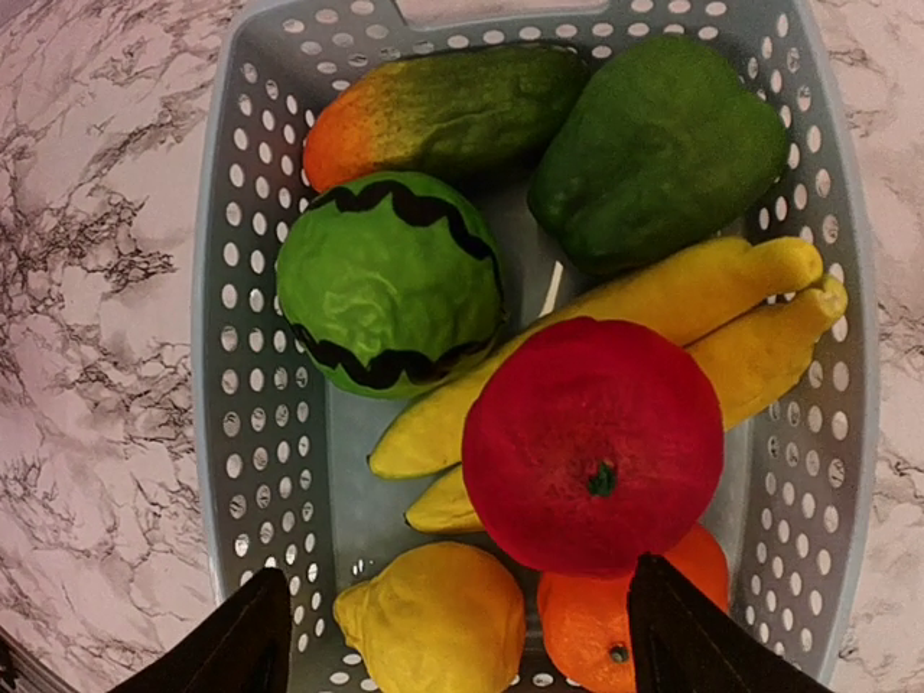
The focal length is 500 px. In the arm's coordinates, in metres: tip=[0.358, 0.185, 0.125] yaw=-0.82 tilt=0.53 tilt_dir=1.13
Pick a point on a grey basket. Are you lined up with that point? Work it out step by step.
Grey basket: at (246, 361)
Going straight down, the gripper lands at: (479, 545)
Error right in the image ≈ -0.088 m
Error up in the image ≈ 0.049 m
Image right, in the arm's axes = (cos(yaw), sin(yaw)) = (cos(-0.82), sin(-0.82)) = (0.682, -0.731)
Image up, in the arm's axes = (-sin(yaw), cos(yaw)) = (0.731, 0.682)
Move = error right × image right + error up × image up = -0.088 × (0.682, -0.731) + 0.049 × (0.731, 0.682) = (-0.024, 0.098) m
Goal = tip + move = (0.358, 0.185) + (-0.024, 0.098) = (0.334, 0.283) m
Length of the move = √((-0.024)² + 0.098²) = 0.101 m
Lined up (within 0.02 m)? 0.101 ≥ 0.02, so no
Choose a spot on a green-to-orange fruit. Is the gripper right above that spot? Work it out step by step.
Green-to-orange fruit: at (433, 109)
Going straight down, the gripper lands at: (479, 545)
Error right in the image ≈ -0.019 m
Error up in the image ≈ 0.138 m
Image right, in the arm's axes = (cos(yaw), sin(yaw)) = (cos(-0.82), sin(-0.82)) = (0.682, -0.731)
Image up, in the arm's axes = (-sin(yaw), cos(yaw)) = (0.731, 0.682)
Move = error right × image right + error up × image up = -0.019 × (0.682, -0.731) + 0.138 × (0.731, 0.682) = (0.088, 0.108) m
Goal = tip + move = (0.358, 0.185) + (0.088, 0.108) = (0.446, 0.293) m
Length of the move = √(0.088² + 0.108²) = 0.139 m
Lined up (within 0.02 m)? 0.139 ≥ 0.02, so no
